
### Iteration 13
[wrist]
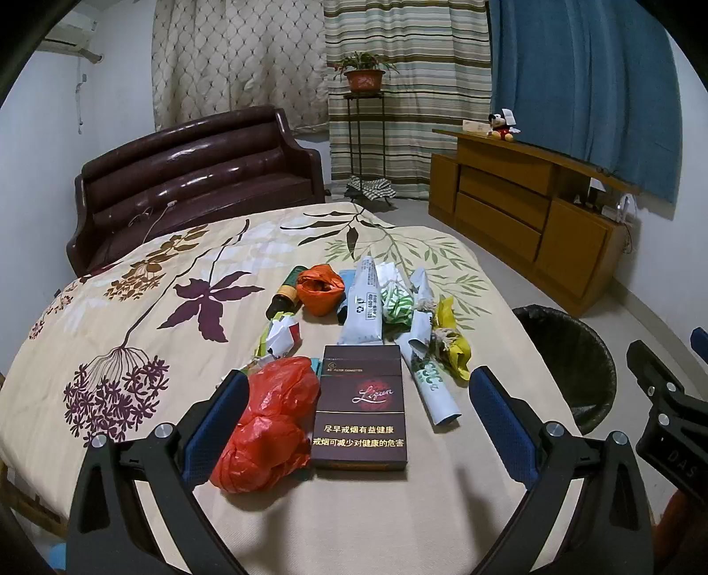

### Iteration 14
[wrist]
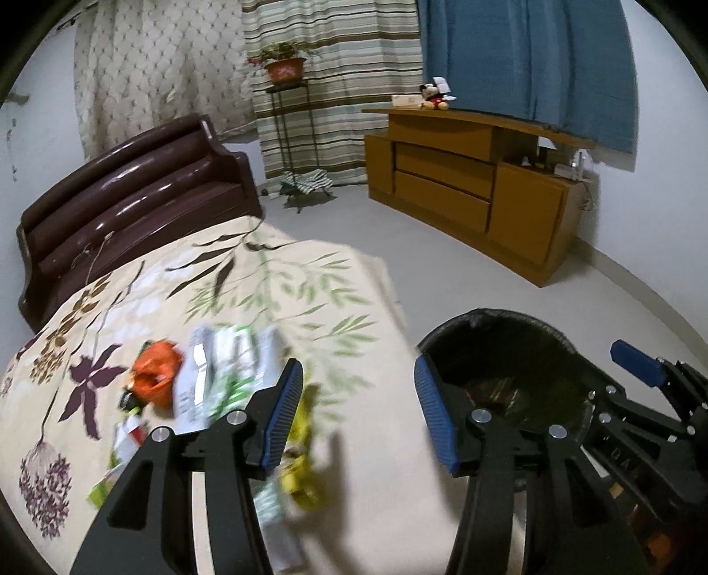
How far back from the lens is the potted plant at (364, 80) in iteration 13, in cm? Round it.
Roughly 143 centimeters
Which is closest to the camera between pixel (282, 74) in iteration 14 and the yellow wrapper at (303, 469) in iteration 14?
The yellow wrapper at (303, 469) in iteration 14
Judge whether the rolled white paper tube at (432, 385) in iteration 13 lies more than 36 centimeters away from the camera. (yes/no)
No
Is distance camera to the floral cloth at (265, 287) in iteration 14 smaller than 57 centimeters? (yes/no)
Yes
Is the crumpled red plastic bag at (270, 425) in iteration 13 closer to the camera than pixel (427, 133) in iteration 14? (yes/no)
Yes
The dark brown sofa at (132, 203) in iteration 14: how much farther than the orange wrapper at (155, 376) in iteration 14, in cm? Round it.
Roughly 119 centimeters
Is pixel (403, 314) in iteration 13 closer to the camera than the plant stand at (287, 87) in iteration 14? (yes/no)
Yes
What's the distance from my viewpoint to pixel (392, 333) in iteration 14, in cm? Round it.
Roughly 20 centimeters
